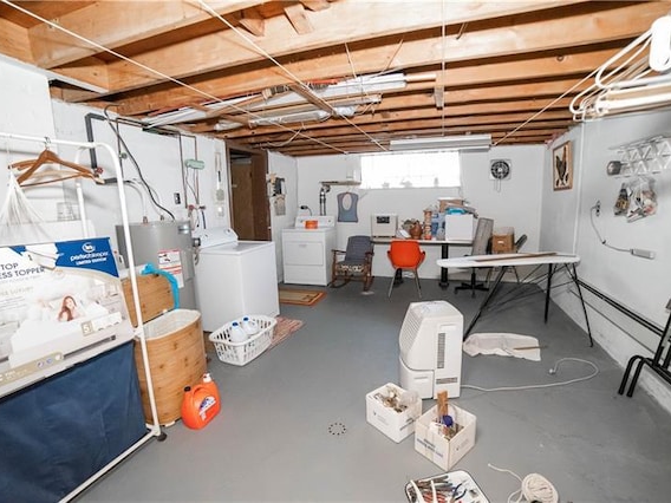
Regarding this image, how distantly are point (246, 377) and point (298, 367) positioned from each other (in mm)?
429

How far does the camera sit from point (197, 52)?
6.49 ft

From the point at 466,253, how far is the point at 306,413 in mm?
4239

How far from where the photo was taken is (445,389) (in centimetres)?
225

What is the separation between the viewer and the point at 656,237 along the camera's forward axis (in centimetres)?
219

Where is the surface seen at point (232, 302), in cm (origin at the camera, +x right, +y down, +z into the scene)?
(-108, 54, 342)

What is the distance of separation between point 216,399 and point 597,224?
370cm

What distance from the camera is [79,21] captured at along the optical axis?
171cm

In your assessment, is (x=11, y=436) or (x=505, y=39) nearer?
(x=11, y=436)

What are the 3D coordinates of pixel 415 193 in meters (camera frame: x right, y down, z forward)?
(1.39, -1.01, 5.55)

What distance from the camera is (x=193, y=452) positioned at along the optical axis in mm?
1896

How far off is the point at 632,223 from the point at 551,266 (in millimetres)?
1140

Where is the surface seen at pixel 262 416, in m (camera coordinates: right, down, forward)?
(-0.49, 1.11, 2.19)

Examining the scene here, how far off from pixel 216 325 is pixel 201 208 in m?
1.39

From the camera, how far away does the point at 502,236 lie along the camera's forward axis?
15.5ft

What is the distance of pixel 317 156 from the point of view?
6.01 m

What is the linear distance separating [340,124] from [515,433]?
3.08m

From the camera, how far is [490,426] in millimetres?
1982

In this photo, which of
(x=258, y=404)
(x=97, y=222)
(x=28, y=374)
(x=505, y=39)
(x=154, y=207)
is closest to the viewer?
(x=28, y=374)

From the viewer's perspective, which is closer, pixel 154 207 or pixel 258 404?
pixel 258 404

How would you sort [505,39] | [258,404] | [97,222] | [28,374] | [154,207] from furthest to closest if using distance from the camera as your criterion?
[154,207], [97,222], [258,404], [505,39], [28,374]

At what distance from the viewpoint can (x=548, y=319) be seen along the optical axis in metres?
3.64

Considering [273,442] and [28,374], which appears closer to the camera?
[28,374]
